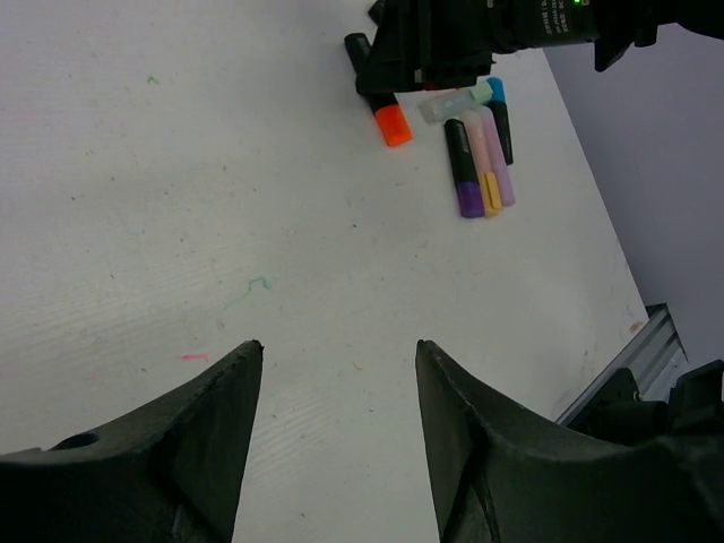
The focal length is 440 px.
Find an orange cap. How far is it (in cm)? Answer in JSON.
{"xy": [390, 118], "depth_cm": 38.9}
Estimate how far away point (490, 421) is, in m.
0.082
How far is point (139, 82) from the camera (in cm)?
27.5
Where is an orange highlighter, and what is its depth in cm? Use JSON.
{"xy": [471, 118], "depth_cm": 46.9}
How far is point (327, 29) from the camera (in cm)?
38.6
